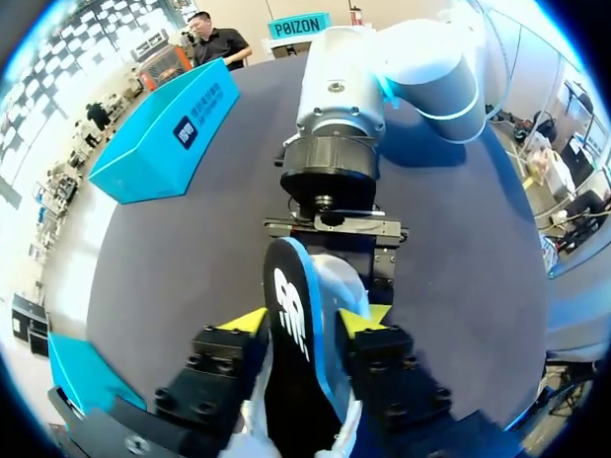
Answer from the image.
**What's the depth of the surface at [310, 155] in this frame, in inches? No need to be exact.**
5

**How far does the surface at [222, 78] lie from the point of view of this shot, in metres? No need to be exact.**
0.40

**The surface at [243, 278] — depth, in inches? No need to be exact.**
10

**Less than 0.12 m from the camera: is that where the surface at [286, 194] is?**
No

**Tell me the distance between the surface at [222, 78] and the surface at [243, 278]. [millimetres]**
493

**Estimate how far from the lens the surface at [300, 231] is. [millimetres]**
197

